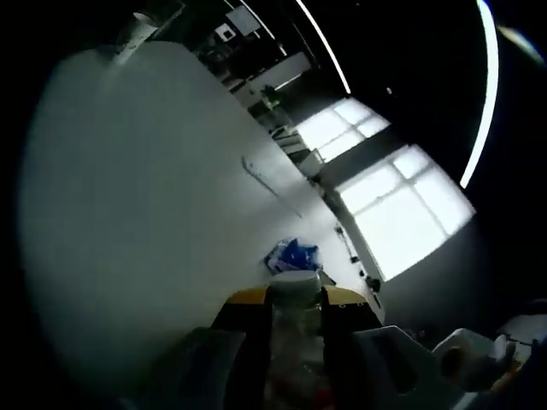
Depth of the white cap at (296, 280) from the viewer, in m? 0.115 meters.
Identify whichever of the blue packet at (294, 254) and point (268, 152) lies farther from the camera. Point (268, 152).
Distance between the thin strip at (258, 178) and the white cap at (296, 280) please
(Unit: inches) 14.5 inches.
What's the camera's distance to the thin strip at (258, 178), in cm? 44.8 centimeters.
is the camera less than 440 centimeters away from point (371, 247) Yes.
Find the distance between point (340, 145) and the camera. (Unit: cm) 337.3 centimeters.
